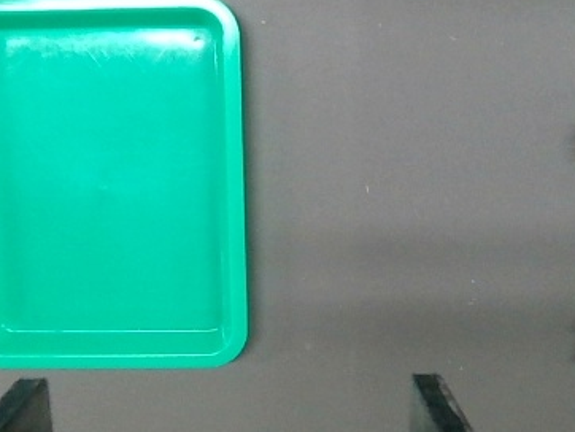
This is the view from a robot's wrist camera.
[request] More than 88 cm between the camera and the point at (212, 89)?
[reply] No
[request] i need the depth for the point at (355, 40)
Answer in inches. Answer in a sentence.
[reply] The estimated depth of the point at (355, 40) from the camera is 21.1 in.
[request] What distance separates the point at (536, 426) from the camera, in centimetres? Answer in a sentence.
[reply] The point at (536, 426) has a depth from the camera of 61.4 cm.
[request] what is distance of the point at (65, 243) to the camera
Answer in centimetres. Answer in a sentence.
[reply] The point at (65, 243) is at a depth of 57.3 cm.
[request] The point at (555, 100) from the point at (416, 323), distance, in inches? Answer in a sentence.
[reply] Measured in 3D, the distance from the point at (555, 100) to the point at (416, 323) is 9.4 in.
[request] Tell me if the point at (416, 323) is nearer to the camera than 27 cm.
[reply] No
